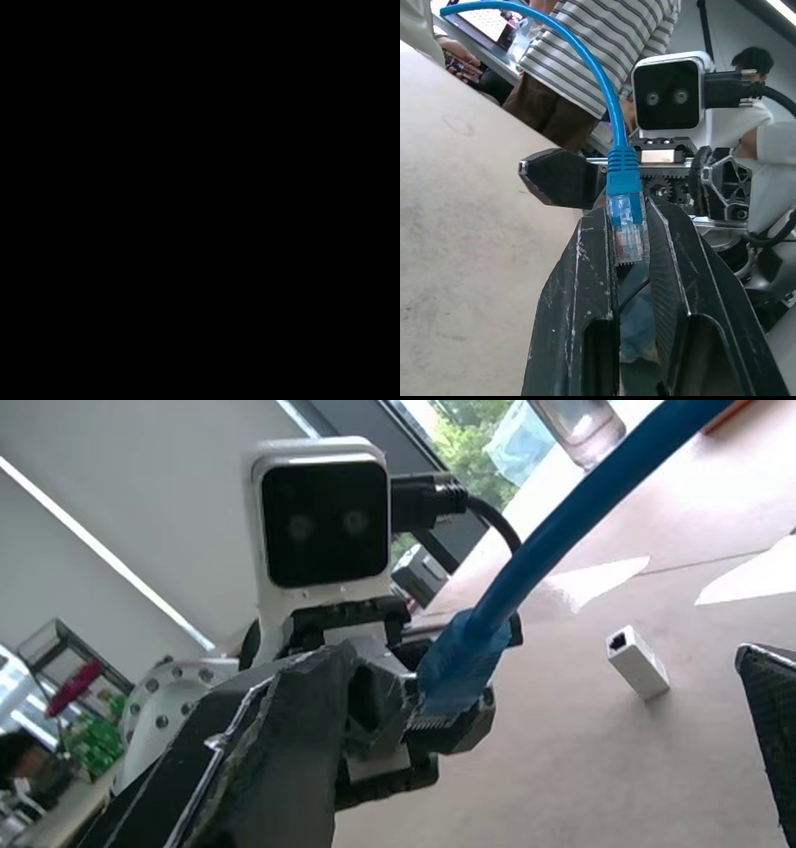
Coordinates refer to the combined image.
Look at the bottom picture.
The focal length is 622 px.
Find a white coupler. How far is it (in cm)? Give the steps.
Pixel: (638, 663)
Endpoints: (612, 634), (661, 693)
Apparent span = √((661 − 612)² + (693 − 634)²) = 77 px
True span ≈ 4.0 cm
Depth = focal length × true span / apparent span = 622 × 4.0 / 77 = 32.3 cm
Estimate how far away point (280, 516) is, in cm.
19.3
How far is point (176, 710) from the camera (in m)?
0.282
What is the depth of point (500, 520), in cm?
24.3
